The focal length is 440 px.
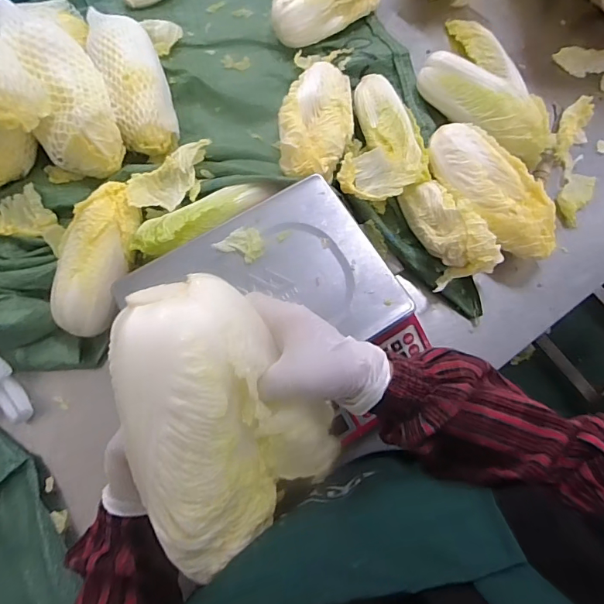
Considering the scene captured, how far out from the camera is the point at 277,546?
0.290 meters

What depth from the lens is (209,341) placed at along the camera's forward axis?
283 mm

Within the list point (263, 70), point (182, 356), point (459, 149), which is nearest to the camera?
point (182, 356)

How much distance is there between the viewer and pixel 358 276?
0.527 meters

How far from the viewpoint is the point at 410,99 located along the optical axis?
702 mm

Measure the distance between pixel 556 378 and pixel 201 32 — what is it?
1326 mm

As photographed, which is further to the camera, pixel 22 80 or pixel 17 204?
pixel 17 204

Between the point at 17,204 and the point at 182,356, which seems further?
the point at 17,204

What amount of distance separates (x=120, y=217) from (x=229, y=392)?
389 mm

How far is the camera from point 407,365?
0.349 m

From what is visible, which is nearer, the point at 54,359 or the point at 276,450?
the point at 276,450

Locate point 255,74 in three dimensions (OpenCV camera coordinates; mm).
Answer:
(-77, -376, 704)

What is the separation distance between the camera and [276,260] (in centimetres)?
53.1

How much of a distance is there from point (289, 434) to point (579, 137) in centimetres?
69.4

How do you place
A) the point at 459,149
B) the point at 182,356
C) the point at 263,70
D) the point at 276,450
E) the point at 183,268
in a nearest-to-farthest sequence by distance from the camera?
the point at 182,356, the point at 276,450, the point at 183,268, the point at 459,149, the point at 263,70

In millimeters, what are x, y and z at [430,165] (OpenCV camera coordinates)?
(191, -202, 623)

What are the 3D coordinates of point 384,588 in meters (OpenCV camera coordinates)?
(0.044, 0.148, 0.235)

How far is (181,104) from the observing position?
693 millimetres

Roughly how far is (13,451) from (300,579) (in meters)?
0.478

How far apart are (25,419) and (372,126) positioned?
0.616 metres

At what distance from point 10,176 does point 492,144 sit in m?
0.681

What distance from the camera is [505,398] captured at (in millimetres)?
349

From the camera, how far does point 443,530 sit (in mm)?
261
